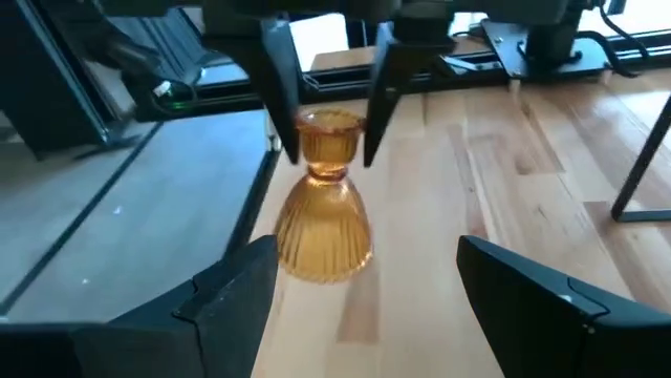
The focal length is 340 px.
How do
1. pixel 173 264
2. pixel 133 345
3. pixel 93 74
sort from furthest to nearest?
pixel 93 74 > pixel 173 264 > pixel 133 345

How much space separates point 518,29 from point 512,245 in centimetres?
39.8

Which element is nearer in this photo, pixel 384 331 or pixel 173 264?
pixel 384 331

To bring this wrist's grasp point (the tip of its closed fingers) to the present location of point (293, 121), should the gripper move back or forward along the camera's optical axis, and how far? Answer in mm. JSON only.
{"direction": "forward", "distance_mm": 69}

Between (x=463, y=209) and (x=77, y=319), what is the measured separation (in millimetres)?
1590

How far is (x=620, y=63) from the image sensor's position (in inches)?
16.84

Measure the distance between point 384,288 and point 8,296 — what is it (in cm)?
192.7

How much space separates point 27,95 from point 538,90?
9.055 feet

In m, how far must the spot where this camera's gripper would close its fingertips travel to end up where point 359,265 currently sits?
0.105

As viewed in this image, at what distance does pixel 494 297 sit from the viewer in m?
0.086

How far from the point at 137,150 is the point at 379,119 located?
243.7 cm

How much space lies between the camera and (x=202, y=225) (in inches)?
62.36

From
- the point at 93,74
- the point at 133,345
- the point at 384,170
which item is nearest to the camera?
the point at 133,345

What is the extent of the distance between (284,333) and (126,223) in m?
1.757

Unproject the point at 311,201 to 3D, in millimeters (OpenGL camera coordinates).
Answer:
(-18, -6, -201)

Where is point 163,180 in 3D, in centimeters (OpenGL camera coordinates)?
(-100.7, 5.6, -190.7)

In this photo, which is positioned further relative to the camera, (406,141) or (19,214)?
(19,214)

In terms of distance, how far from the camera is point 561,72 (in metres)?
0.430

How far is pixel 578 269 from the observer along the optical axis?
26.4 cm

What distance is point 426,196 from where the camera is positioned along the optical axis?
346 millimetres

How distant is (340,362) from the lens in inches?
9.64

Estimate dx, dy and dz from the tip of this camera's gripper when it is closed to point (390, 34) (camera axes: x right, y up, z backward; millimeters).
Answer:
(10, 87, -40)

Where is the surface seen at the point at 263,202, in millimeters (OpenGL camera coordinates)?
(-88, -13, -382)

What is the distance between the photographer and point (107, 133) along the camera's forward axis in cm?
230.7

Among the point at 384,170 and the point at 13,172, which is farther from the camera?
the point at 13,172

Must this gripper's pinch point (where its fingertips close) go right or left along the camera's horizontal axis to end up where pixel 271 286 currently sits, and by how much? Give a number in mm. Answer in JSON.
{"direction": "left", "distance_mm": 31}

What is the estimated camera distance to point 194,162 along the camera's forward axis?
1.976 metres
